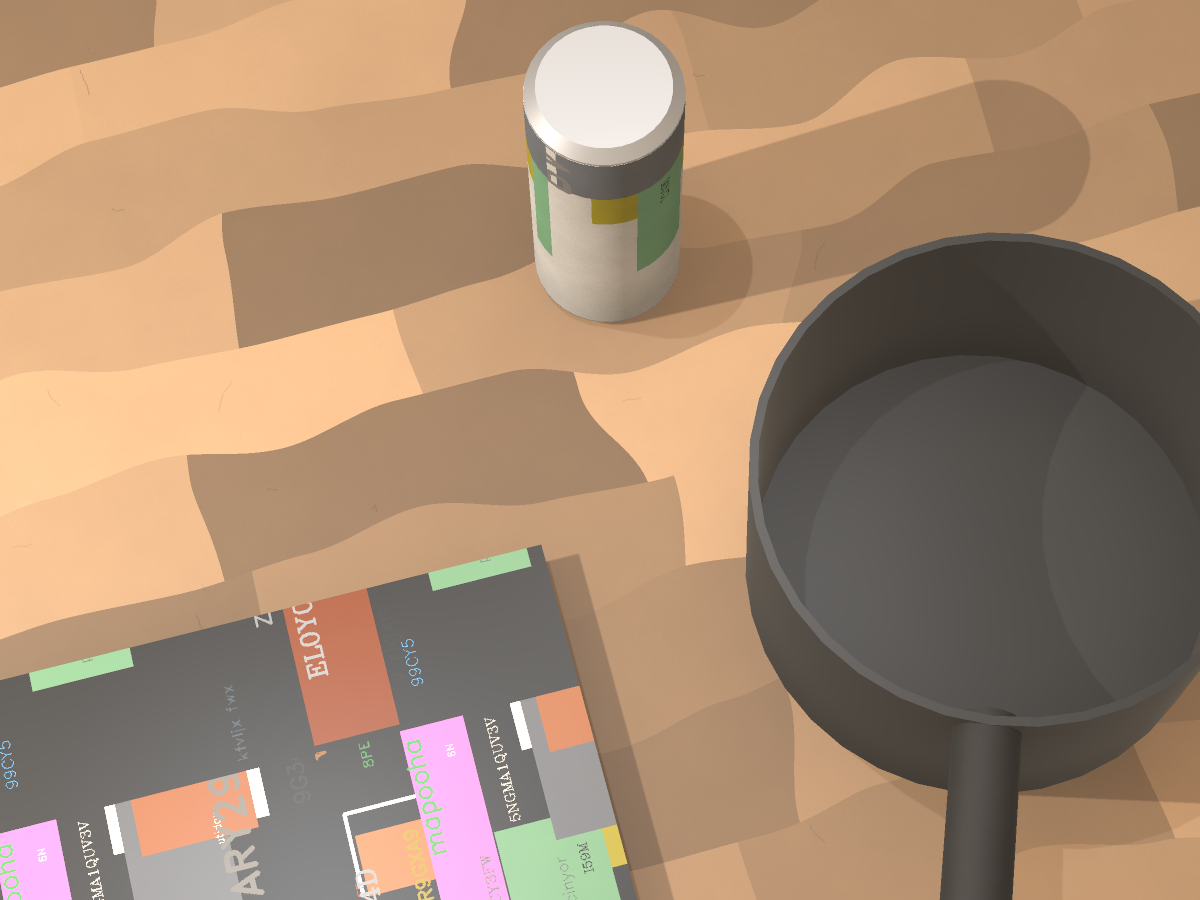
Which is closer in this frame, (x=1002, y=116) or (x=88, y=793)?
(x=88, y=793)

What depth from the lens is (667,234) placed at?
0.98 m

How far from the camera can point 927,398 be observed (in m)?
1.01

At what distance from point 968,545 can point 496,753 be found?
0.18m

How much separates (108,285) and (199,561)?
114mm

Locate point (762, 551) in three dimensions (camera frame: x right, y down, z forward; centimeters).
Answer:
(5.2, 3.3, 90.3)

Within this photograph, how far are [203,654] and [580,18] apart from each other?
288mm

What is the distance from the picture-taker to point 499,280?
1037mm

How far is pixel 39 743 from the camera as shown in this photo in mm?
960

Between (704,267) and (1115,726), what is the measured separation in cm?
24.3

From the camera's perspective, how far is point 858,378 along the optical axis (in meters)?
1.01

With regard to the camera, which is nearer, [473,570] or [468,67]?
[473,570]

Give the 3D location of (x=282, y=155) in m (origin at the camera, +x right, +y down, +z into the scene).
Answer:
(-0.119, -0.110, 1.056)

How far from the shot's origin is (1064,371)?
101.4 centimetres

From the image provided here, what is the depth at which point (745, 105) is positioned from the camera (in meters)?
1.06

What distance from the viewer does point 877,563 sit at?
0.99 metres

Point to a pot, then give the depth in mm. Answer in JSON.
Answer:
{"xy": [982, 522], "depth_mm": 996}

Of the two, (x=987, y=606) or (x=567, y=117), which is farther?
(x=987, y=606)
